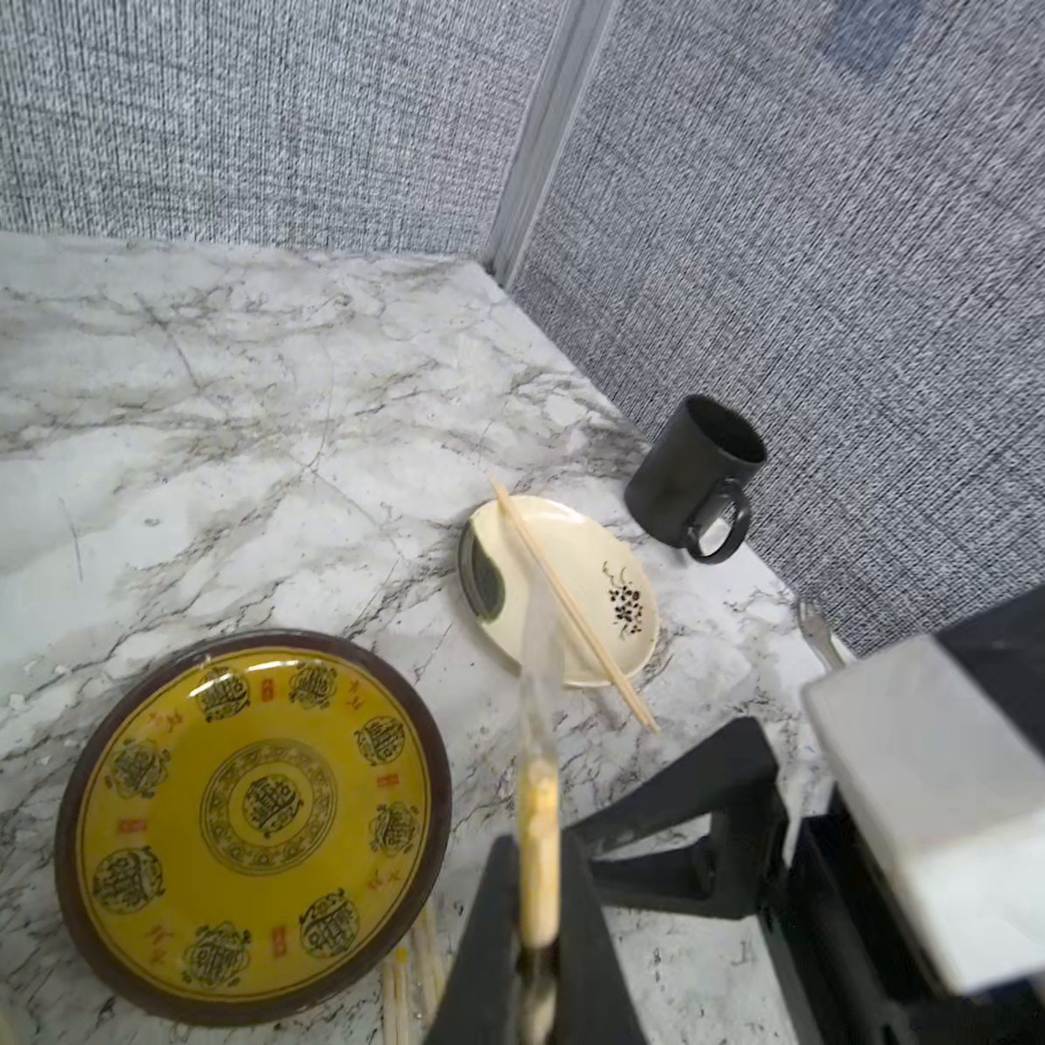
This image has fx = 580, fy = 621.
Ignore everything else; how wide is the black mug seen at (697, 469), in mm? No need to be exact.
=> About 87 millimetres.
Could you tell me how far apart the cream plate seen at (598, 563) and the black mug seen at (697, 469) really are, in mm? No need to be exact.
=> About 104 millimetres.
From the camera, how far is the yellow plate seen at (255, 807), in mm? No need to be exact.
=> About 245 millimetres.
